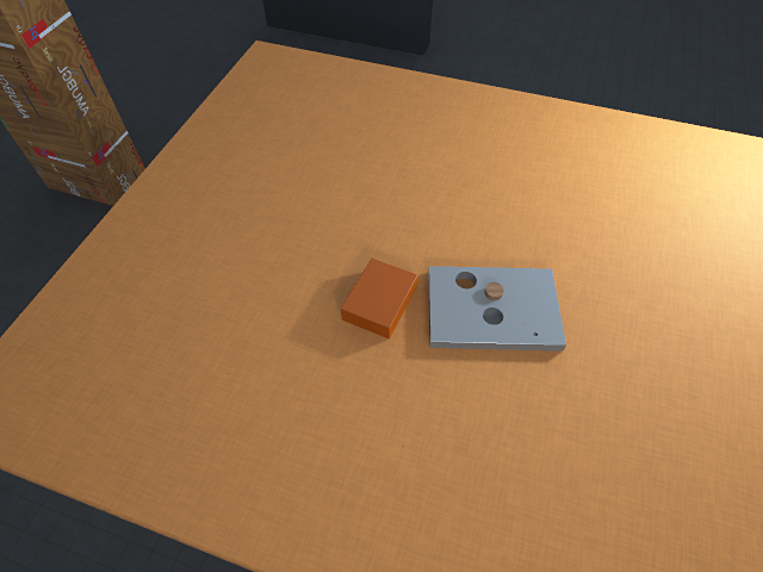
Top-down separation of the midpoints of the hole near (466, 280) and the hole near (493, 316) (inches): 2 inches
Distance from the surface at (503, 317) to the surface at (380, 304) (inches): 6 inches
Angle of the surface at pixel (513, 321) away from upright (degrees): 90°
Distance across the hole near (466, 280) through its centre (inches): 1 inch
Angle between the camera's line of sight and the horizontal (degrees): 55°
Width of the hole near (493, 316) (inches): 1 inch
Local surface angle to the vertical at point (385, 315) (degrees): 90°
